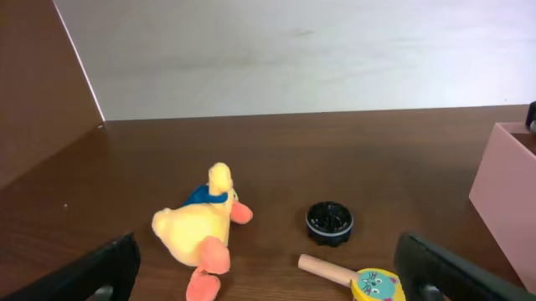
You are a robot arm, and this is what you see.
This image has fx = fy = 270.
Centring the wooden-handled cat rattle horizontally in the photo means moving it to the left.
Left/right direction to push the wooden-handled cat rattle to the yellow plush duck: left.
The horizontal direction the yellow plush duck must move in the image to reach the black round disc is right.
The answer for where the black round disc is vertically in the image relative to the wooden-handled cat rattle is up.
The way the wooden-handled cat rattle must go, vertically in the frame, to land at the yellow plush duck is up.
